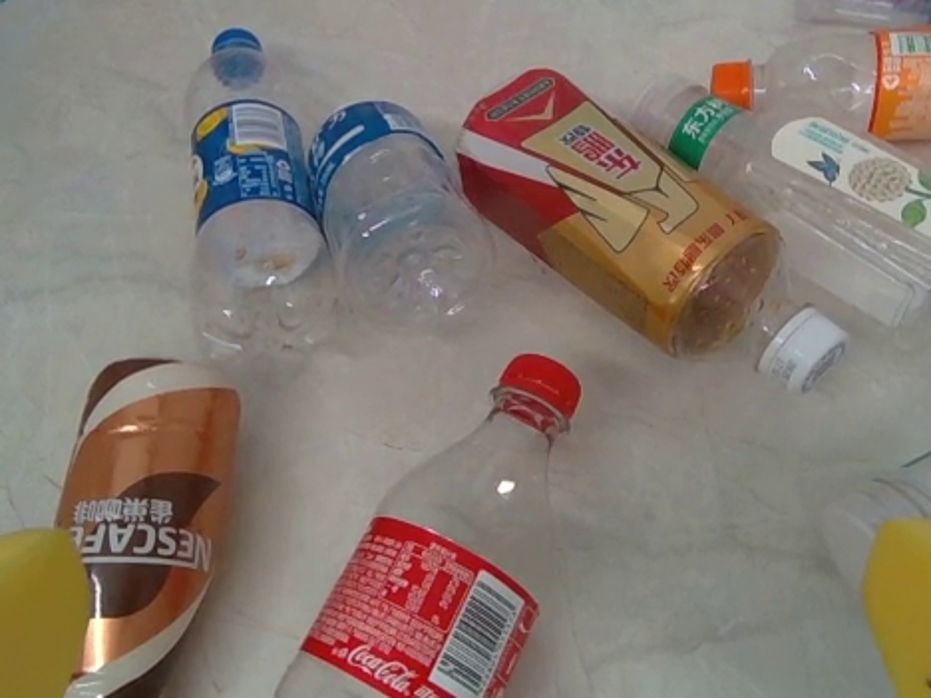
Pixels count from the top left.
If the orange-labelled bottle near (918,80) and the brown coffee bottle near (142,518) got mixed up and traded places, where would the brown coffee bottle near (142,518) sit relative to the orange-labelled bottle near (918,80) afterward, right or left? right
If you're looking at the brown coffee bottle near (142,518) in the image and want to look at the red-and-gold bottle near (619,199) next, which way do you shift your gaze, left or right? right
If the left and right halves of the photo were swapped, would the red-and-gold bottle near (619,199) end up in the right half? no
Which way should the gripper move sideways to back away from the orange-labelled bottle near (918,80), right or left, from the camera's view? left
